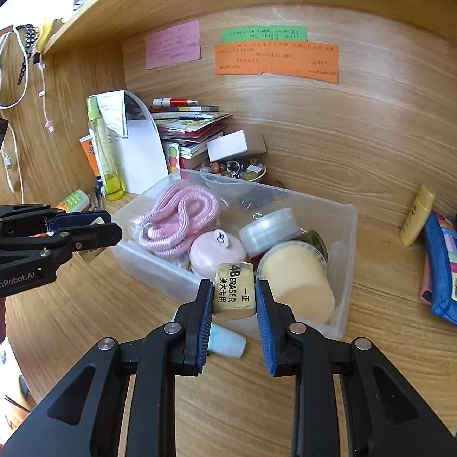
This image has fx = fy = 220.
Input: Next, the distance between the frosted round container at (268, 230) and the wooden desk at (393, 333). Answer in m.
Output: 0.188 m
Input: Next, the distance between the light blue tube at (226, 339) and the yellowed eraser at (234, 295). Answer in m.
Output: 0.083 m
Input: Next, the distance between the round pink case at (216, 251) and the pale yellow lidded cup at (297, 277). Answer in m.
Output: 0.093 m
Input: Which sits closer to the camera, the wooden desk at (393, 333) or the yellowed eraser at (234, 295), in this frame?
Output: the yellowed eraser
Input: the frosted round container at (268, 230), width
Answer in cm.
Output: 3.0 cm
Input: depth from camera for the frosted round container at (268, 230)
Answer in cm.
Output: 20.5 cm
